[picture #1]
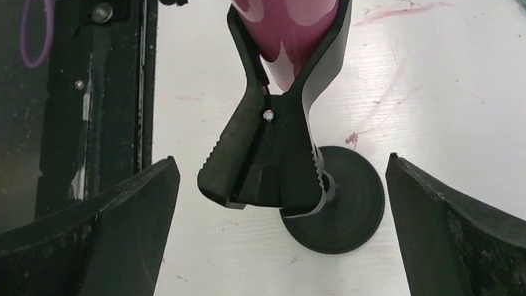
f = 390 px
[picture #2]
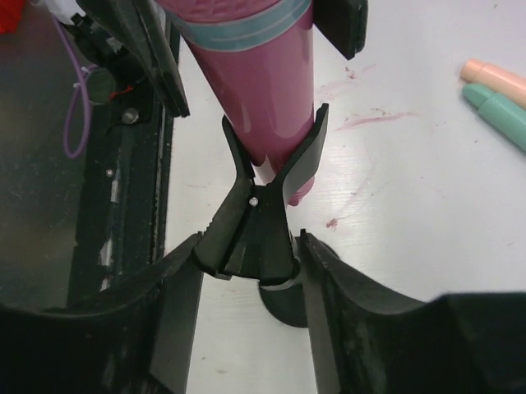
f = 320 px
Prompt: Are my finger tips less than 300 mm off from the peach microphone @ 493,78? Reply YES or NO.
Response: NO.

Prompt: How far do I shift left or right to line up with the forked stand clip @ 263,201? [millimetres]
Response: It comes to 5 mm right.

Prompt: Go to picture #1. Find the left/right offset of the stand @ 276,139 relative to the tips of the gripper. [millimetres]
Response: Best guess: 1 mm left.

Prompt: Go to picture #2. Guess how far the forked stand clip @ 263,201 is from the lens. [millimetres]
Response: That's 123 mm.

